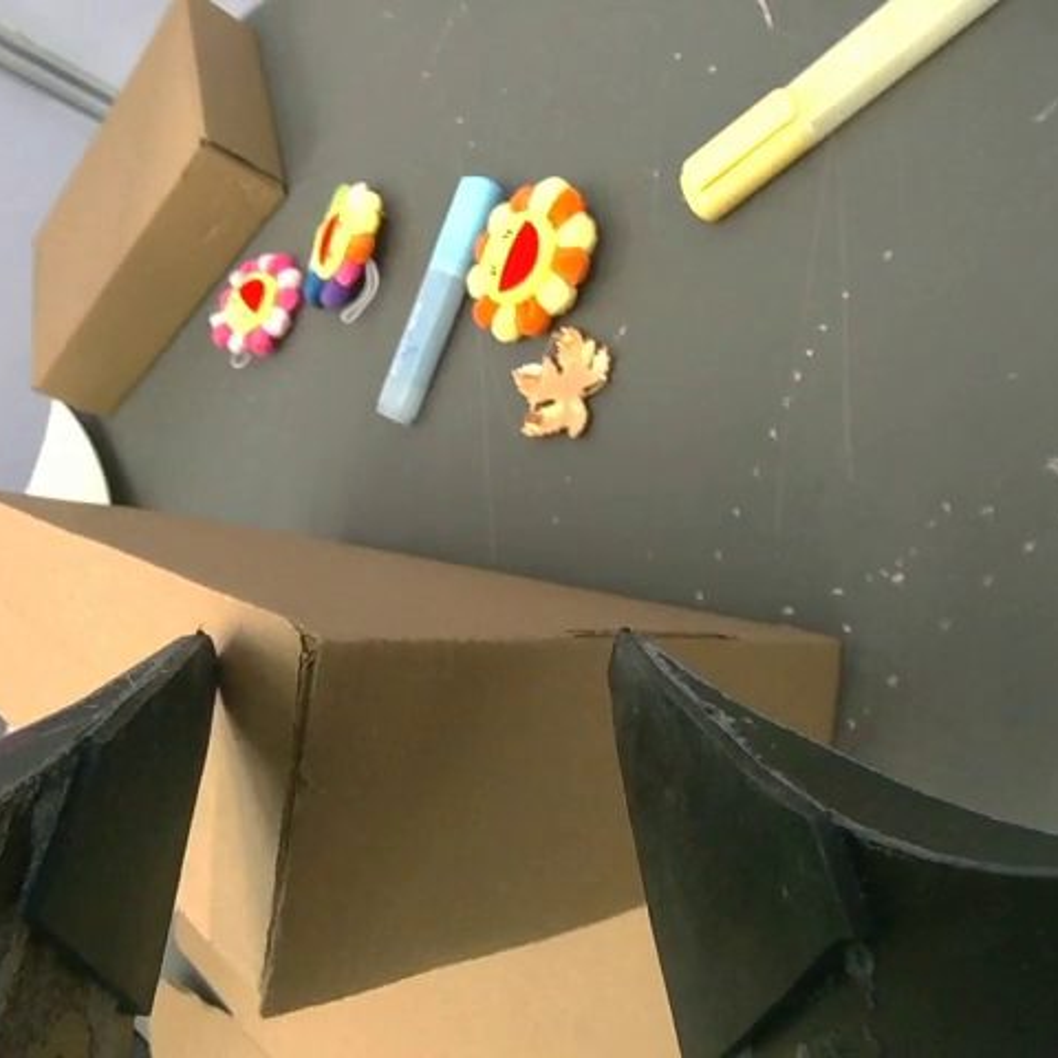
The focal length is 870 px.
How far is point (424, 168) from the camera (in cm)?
45.4
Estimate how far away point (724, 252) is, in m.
0.309
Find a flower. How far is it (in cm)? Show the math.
Location: (536, 243)
Edges: (497, 338), (565, 180)
Span in pixels = √((565 − 497)² + (338 − 180)²) = 172 px
True span ≈ 6.9 cm
Depth = focal length × true span ÷ span in pixels = 870 × 6.9 ÷ 172 = 34.9 cm
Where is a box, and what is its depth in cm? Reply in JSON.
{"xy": [175, 186], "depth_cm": 53.9}
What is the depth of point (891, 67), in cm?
26.7
